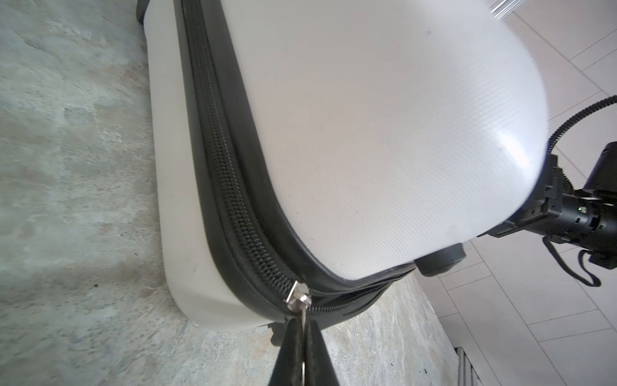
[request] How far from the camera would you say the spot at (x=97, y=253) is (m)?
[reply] The z-distance from the camera to the spot at (x=97, y=253) is 0.136 metres.
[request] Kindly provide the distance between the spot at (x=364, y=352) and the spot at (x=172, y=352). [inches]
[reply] The estimated distance from the spot at (x=172, y=352) to the spot at (x=364, y=352) is 9.5 inches.
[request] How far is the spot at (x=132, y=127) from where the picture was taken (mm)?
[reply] The spot at (x=132, y=127) sits 197 millimetres from the camera.
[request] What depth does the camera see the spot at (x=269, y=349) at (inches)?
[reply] Relative to the camera, the spot at (x=269, y=349) sits at a depth of 7.3 inches.
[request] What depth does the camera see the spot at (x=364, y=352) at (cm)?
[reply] Measured from the camera, the spot at (x=364, y=352) is 28.4 centimetres away.
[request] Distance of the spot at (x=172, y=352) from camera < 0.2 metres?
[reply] yes
